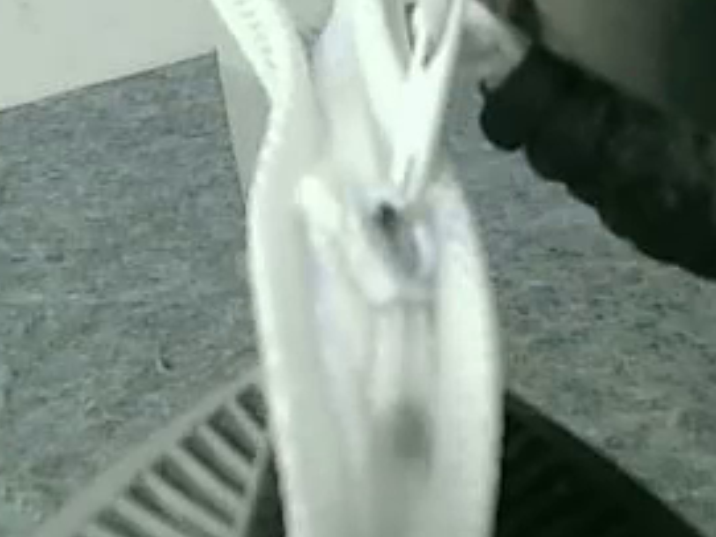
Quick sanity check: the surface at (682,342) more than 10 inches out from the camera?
yes
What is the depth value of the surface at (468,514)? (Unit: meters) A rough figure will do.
0.10 meters
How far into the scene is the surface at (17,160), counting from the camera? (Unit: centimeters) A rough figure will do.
48 centimeters
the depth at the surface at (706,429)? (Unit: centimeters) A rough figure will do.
35 centimeters
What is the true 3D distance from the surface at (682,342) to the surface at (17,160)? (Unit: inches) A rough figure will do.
11 inches
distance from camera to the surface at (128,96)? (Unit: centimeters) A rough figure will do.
51 centimeters
